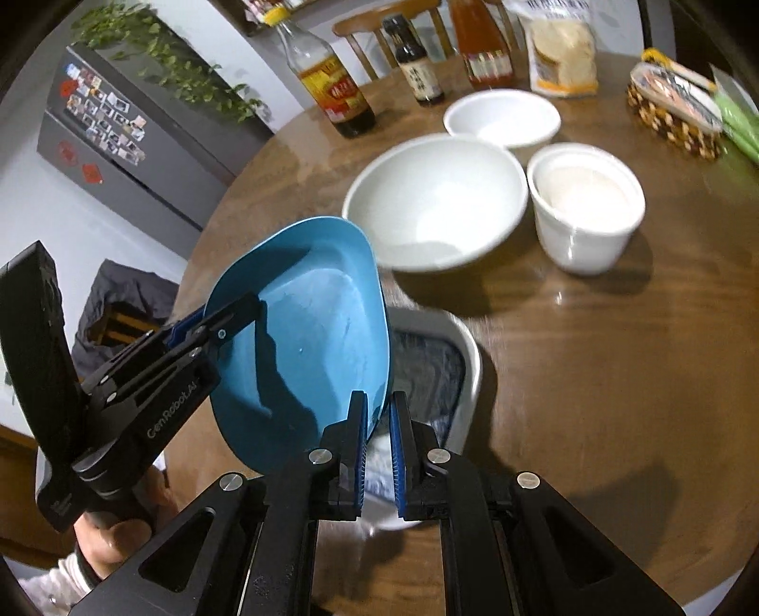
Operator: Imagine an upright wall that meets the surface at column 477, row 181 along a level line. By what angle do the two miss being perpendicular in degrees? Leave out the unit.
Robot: 51
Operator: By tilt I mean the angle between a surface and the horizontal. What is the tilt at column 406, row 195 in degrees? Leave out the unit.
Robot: 48
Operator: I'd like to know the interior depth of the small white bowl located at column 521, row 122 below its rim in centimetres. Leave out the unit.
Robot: 4.2
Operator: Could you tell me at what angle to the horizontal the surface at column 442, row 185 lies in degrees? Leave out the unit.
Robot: 45
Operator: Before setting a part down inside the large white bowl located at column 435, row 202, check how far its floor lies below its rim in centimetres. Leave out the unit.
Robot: 5.0
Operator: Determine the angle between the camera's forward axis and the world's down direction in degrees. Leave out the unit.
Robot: 36
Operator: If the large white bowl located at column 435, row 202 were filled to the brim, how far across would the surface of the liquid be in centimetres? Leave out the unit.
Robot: 12.8
